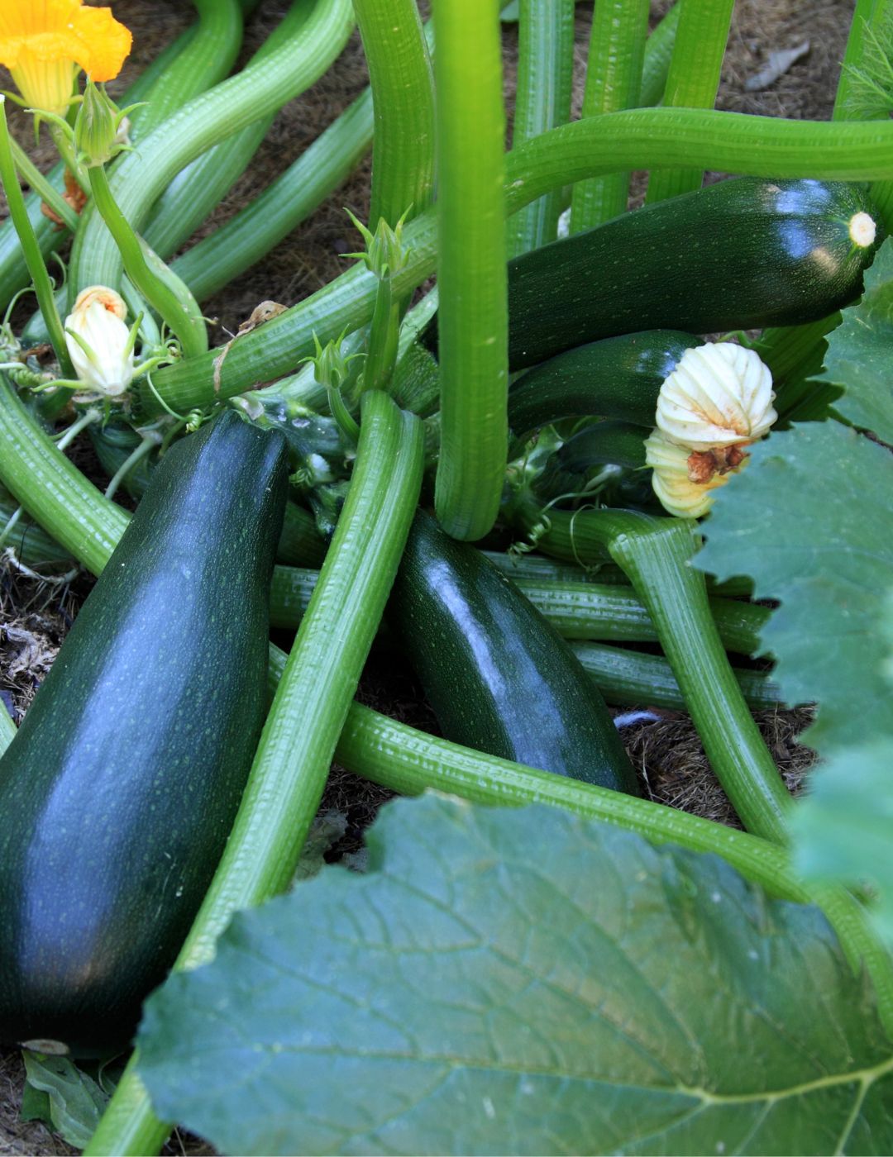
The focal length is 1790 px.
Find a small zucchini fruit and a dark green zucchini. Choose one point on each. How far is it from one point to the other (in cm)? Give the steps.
Small zucchini fruit: at (499, 664), depth ≈ 70.7 cm
Dark green zucchini: at (696, 268), depth ≈ 73.1 cm
Difference in the image plane ≈ 18.0 cm
Depth difference = 73.1 - 70.7 = 2.4 cm
Total distance = sqrt(difference in the image plane^2 + depth difference^2) = sqrt(18.0^2 + 2.4^2) = 18.2 cm
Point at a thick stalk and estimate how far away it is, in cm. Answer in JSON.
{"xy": [684, 645], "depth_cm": 72.4}
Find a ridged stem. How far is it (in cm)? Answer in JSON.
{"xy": [558, 609], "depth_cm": 77.3}
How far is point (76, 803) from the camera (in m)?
0.625
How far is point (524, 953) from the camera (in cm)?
53.6
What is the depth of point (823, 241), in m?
0.703
